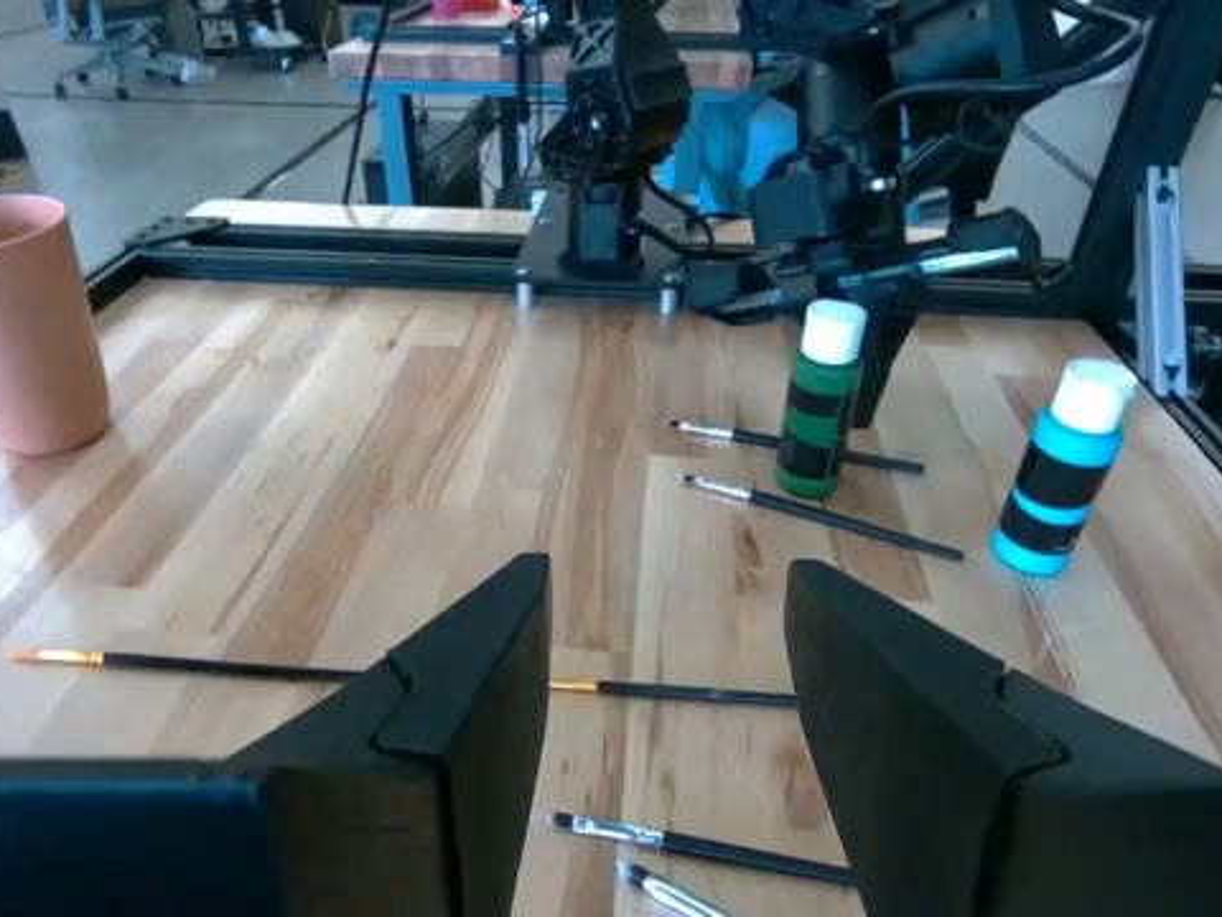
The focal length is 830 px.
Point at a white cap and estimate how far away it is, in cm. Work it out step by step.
Location: (833, 329)
Edges: (827, 364), (839, 301)
Span in pixels = √((839 − 827)² + (364 − 301)²) = 64 px
Actual span ≈ 3.0 cm
Distance = focal length × actual span / span in pixels = 830 × 3.0 / 64 = 38.9 cm
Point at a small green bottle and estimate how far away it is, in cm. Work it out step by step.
Location: (823, 390)
Edges: (801, 494), (839, 302)
Span in pixels = √((839 − 801)² + (494 − 302)²) = 196 px
Actual span ≈ 9.9 cm
Distance = focal length × actual span / span in pixels = 830 × 9.9 / 196 = 41.9 cm
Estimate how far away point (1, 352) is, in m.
0.409
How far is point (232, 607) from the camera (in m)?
0.362
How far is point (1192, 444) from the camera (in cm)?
46.9
